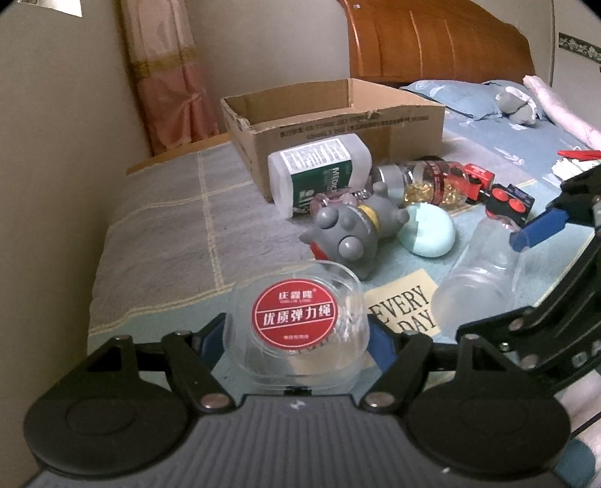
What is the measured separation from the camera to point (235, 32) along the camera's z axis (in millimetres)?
908

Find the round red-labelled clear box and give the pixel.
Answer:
(297, 327)

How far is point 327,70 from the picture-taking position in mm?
1148

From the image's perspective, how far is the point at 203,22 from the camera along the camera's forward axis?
832mm

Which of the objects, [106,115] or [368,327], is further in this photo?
[106,115]

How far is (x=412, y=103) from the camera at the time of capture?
33.4 cm

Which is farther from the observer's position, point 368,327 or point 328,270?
point 328,270

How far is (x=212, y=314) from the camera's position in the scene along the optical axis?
0.614ft

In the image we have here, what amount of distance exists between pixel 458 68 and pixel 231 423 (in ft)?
5.760

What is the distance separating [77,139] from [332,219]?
1.410 feet

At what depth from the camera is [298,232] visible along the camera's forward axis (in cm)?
24.7

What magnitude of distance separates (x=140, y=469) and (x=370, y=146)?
314 millimetres

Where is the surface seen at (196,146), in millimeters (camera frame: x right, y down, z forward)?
(-173, -182, 437)

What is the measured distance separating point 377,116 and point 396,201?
0.332 ft

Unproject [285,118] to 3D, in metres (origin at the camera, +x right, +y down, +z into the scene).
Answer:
(-0.021, -0.236, 0.456)

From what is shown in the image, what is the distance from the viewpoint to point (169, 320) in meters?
0.185

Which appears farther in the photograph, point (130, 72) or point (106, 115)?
point (130, 72)

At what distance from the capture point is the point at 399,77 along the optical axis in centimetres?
107.2
